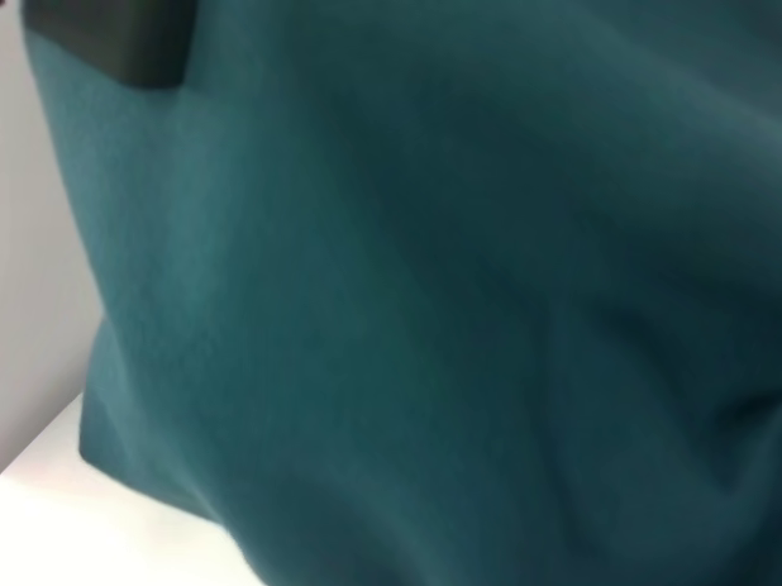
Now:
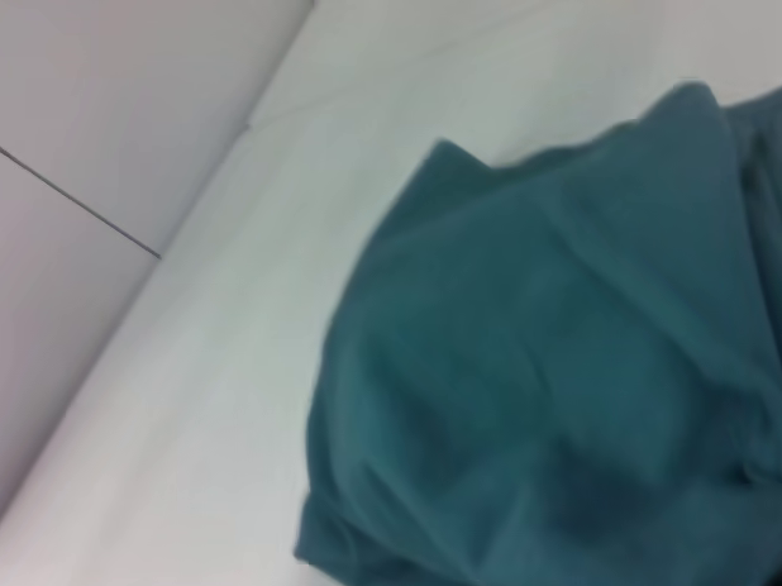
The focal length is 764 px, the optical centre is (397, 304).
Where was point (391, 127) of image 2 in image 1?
out of view
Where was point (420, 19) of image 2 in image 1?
out of view
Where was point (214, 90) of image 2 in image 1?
out of view
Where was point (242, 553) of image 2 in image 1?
out of view
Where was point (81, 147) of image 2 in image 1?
out of view
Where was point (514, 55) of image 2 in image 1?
out of view
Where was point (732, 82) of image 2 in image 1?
out of view
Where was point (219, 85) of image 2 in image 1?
out of view
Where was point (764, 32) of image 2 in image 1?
out of view
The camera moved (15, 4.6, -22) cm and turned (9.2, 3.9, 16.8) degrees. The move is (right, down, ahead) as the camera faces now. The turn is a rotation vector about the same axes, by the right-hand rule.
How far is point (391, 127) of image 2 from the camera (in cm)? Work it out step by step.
In image 1: out of view, so can't triangulate
Depth: about 59.8 cm
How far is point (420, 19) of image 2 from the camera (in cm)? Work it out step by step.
In image 1: out of view, so can't triangulate
Depth: about 68.2 cm
